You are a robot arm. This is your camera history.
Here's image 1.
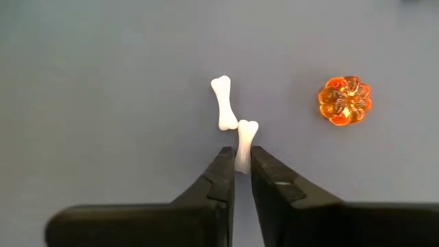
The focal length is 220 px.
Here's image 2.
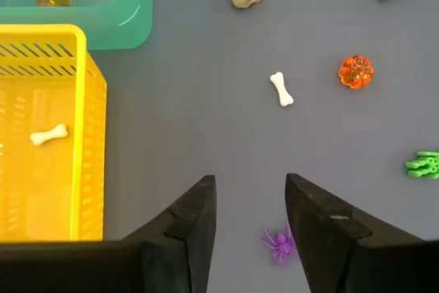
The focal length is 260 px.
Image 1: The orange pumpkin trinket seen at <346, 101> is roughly 2.4 centimetres across.
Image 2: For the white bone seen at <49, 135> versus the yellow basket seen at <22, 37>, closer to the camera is the yellow basket.
